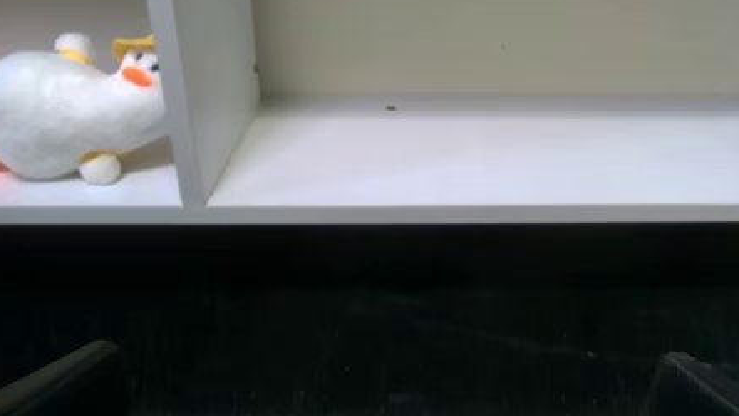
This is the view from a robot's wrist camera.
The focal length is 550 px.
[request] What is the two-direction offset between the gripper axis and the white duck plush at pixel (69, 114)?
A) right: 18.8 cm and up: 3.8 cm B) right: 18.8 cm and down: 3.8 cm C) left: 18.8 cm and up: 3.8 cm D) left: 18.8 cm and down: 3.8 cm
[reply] D)
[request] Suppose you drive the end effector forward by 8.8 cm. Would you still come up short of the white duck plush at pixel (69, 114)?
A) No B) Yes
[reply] B)
